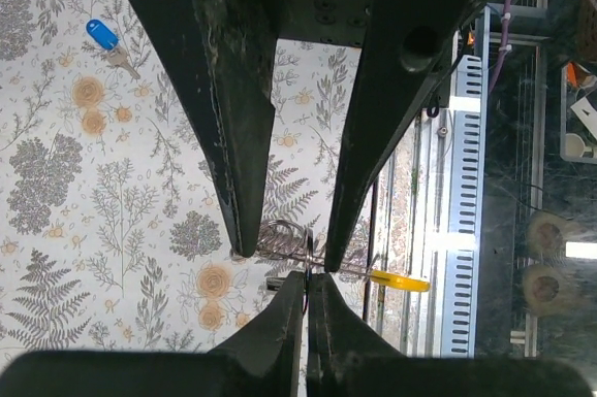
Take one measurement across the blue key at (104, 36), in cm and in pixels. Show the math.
Real span ≈ 4.7 cm
Opposite edges: (89, 21), (115, 47)
Span in pixels = √((115 − 89)² + (47 − 21)²) = 37 px
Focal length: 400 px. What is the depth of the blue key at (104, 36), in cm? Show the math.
Distance = focal length × real span / span in pixels = 400 × 4.7 / 37 = 50.8 cm
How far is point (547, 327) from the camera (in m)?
0.477
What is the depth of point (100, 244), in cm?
48.2
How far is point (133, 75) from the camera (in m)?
0.503
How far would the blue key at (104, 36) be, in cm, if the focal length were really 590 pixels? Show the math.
Distance = focal length × real span / span in pixels = 590 × 4.7 / 37 = 74.9 cm
